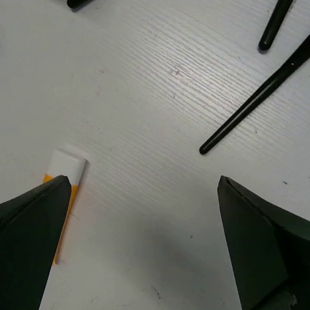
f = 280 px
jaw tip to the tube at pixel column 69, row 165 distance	145 millimetres
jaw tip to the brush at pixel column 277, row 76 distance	163 millimetres
